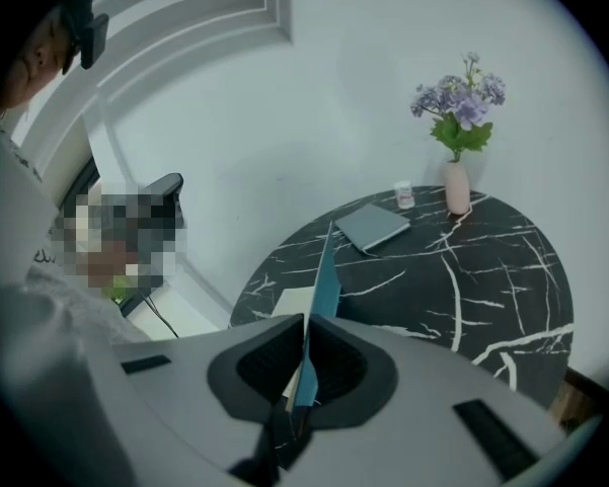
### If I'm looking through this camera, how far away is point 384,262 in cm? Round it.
29 centimetres

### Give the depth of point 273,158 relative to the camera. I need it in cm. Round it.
58 centimetres

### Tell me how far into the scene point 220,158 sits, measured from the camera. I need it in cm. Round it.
51 centimetres

